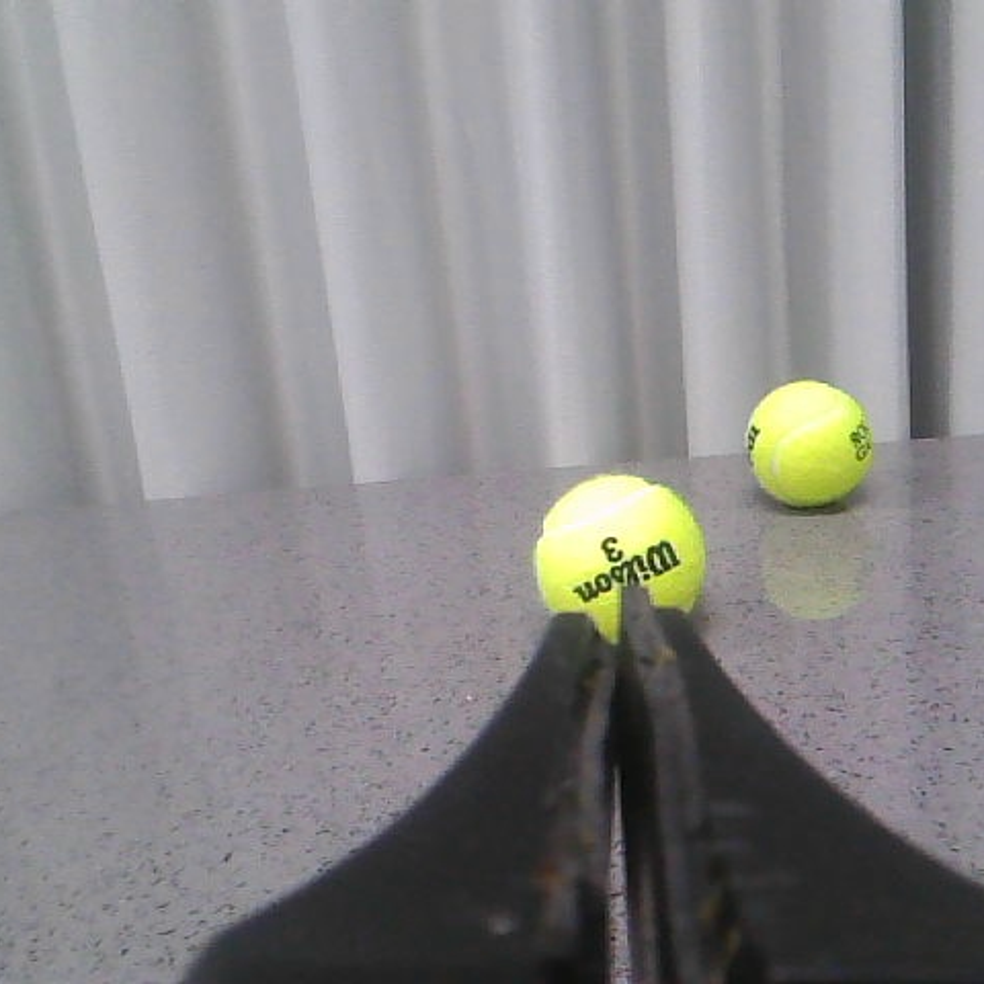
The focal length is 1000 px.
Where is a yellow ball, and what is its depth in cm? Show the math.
Position in the image: (618, 531)
Opposite edges: (540, 585), (695, 521)
Size in the image = √((695 − 540)² + (585 − 521)²) = 168 px
Actual size ≈ 6.5 cm
Depth = focal length × actual size ÷ size in the image = 1000 × 6.5 ÷ 168 = 38.7 cm
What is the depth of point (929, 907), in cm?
6.2
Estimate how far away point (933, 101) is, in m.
0.619
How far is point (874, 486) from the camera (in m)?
0.567
